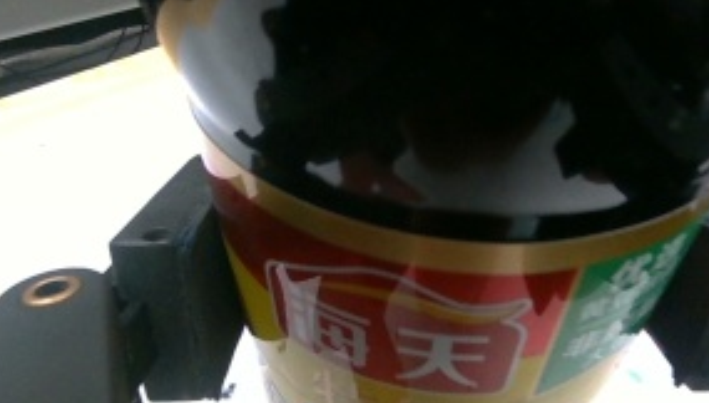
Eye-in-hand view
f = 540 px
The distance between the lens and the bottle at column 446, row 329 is 6 cm.
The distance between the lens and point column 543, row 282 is 6 cm.
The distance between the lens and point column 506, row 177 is 5 cm.
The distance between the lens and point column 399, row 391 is 7 cm.
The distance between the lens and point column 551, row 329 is 6 cm.
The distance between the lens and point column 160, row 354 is 8 cm.
